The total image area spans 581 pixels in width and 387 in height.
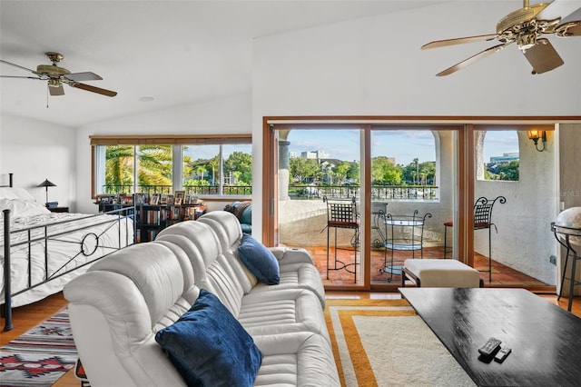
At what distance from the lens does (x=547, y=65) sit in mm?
2238

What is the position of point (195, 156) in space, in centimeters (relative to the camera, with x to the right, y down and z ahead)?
(-181, -70, 656)

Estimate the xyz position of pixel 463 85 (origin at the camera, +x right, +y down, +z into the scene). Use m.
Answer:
(1.96, -1.22, 3.88)

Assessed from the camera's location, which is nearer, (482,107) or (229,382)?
(229,382)

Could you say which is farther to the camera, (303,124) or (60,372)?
(303,124)

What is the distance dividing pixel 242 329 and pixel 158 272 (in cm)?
47

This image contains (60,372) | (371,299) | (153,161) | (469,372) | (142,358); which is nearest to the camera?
(142,358)

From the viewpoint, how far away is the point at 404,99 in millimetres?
3893

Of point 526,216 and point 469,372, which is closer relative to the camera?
point 469,372

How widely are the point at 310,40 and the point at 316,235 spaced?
7.48 ft

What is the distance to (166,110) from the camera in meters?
6.45

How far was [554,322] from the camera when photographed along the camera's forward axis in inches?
85.4

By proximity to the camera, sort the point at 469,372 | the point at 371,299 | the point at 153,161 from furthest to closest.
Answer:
the point at 153,161 → the point at 371,299 → the point at 469,372

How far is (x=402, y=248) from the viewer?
13.7 feet

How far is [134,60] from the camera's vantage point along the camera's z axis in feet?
13.4

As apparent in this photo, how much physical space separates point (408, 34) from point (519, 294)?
9.51 ft

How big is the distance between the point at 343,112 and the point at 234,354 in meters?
3.09

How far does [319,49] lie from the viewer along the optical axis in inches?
153

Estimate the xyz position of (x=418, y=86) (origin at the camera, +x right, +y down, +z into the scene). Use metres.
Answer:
(1.45, -1.21, 3.88)

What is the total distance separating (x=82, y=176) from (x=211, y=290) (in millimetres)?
5947

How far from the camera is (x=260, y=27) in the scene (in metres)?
3.65

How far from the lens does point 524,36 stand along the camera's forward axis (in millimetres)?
1965

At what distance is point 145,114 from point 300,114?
389 cm
